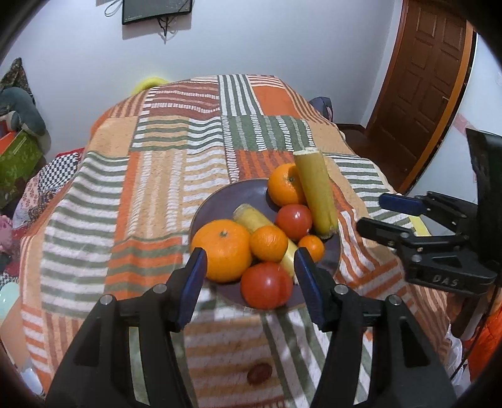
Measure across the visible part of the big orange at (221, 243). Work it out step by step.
Actual size ≈ 6.4 cm
Edge pixels: (209, 222), (240, 277)
Size in the image = √((240 - 209)² + (277 - 222)²) = 63 px
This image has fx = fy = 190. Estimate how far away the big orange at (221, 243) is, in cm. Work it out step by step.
Distance from the camera = focal length × actual size / size in the image = 190 × 6.4 / 63 = 19.3 cm
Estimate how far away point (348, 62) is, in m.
1.21
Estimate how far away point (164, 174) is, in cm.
30.1
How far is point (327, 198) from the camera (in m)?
0.21
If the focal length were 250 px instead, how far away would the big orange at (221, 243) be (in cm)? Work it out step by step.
Distance from the camera = focal length × actual size / size in the image = 250 × 6.4 / 63 = 25.4 cm
